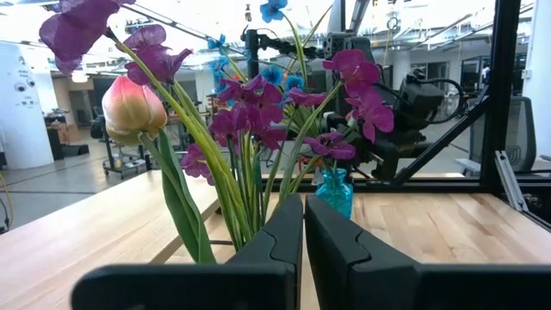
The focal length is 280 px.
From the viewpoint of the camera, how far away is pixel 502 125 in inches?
24.61

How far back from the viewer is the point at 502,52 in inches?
23.36

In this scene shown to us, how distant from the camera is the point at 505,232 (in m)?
0.501

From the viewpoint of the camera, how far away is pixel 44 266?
1.535 ft

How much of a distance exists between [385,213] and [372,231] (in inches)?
3.68

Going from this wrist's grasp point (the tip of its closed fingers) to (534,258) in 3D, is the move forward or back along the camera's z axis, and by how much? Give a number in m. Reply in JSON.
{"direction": "forward", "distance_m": 0.314}

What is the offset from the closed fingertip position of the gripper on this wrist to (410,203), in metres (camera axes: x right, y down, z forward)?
(0.297, 0.088, 0.535)

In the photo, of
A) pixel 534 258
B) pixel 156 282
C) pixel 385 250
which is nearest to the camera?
pixel 156 282

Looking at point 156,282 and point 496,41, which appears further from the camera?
point 496,41

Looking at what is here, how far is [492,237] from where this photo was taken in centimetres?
48.8

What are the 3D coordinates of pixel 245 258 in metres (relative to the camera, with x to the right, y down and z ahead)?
(-0.007, 0.022, 0.060)

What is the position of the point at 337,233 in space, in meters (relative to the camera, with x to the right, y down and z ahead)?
(0.016, 0.020, 0.072)

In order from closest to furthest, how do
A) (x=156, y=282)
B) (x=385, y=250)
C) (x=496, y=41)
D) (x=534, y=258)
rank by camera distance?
1. (x=156, y=282)
2. (x=385, y=250)
3. (x=534, y=258)
4. (x=496, y=41)

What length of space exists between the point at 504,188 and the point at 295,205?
74.8 cm

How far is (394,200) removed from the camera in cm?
67.1

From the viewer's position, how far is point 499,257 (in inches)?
16.98

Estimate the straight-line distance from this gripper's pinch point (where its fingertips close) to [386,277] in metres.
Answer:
0.067

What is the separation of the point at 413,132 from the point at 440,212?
0.701ft

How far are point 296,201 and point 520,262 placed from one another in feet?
1.654

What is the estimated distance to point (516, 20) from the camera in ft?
1.882

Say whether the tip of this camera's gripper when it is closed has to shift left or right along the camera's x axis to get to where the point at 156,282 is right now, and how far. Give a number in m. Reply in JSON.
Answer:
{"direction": "left", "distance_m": 0.025}

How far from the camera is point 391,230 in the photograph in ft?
1.748

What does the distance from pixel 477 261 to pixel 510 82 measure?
0.421 meters

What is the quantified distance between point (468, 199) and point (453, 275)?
0.747 m

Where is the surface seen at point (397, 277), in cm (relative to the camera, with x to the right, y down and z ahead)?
(1.7, 1.7, 4.0)

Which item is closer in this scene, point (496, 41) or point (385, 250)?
point (385, 250)
